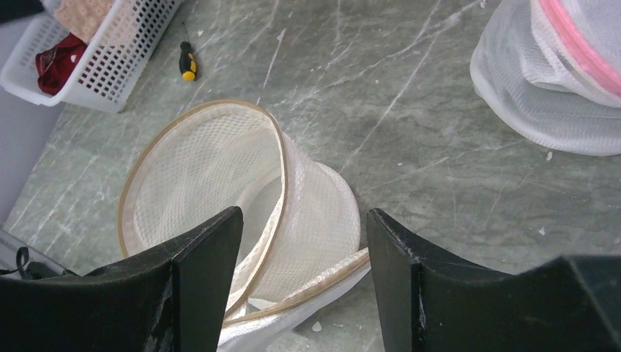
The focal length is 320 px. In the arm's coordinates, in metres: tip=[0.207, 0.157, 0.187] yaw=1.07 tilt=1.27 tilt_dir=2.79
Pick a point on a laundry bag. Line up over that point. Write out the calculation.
Laundry bag: at (220, 161)
Where the gripper would land: (391, 256)
Gap right in the image: about -0.135 m
Gap up in the image: about 0.084 m
Image right, in the arm's axes = (cos(yaw), sin(yaw)) = (cos(1.07), sin(1.07)) = (0.480, 0.877)
Image up, in the arm's axes = (-sin(yaw), cos(yaw)) = (-0.877, 0.480)
Move = gap right * image right + gap up * image up = -0.135 * (0.480, 0.877) + 0.084 * (-0.877, 0.480) = (-0.138, -0.078) m
New position = tip + move = (0.207, 0.157) + (-0.138, -0.078) = (0.069, 0.079) m
Length of the move = sqrt((-0.138)^2 + (-0.078)^2) = 0.159 m
Lined up already (within 0.02 m)? 0.159 >= 0.02, so no
